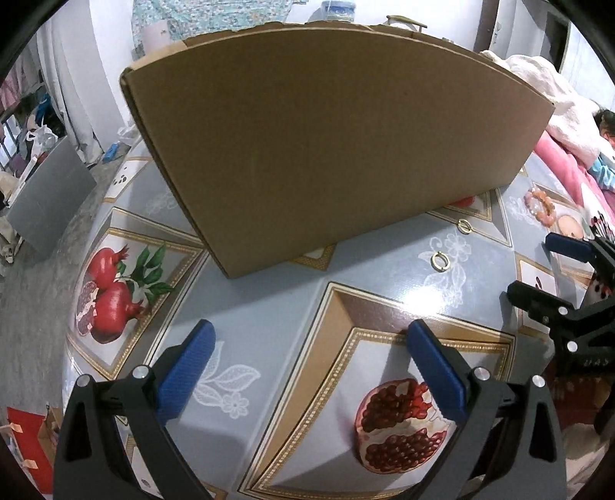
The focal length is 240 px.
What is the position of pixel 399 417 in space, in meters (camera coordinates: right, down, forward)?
(0.043, 0.074, 0.087)

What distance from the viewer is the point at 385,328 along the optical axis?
4.27 inches

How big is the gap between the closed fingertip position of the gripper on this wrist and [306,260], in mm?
34

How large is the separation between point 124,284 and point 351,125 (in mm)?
155

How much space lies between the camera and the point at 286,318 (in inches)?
4.40

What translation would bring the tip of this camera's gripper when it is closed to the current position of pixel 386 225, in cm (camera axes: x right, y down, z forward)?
(4.8, -5.5, 0.6)

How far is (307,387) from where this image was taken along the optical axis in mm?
95

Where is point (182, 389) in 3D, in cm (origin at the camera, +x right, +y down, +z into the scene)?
(-4.6, 4.8, 6.9)

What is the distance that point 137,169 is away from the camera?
0.18 meters

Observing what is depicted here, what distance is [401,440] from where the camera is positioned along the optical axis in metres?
0.08

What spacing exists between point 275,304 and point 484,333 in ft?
0.39

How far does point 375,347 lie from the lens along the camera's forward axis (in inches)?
4.09

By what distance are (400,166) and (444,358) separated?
8.0cm

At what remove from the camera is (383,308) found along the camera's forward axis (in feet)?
0.37

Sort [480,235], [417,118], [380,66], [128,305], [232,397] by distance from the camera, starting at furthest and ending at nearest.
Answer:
[480,235], [128,305], [232,397], [417,118], [380,66]

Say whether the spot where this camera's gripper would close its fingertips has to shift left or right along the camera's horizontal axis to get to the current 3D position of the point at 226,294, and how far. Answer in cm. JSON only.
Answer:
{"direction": "left", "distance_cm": 4.3}

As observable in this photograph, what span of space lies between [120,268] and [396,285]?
17.7 centimetres

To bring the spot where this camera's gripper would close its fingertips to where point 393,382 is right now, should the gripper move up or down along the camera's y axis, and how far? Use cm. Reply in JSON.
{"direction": "down", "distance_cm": 2.3}

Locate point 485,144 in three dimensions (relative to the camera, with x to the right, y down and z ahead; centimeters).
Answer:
(10.3, -6.6, 9.6)

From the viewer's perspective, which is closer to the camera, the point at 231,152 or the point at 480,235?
the point at 231,152

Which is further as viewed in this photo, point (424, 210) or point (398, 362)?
point (424, 210)

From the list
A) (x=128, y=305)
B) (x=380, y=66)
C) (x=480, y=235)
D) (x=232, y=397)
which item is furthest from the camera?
(x=480, y=235)

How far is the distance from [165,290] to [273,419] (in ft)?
0.30

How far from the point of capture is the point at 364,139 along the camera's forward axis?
0.07 m

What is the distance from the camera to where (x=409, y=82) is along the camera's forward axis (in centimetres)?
5.4

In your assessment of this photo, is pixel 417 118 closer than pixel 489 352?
Yes

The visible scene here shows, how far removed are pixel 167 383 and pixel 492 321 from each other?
164 millimetres
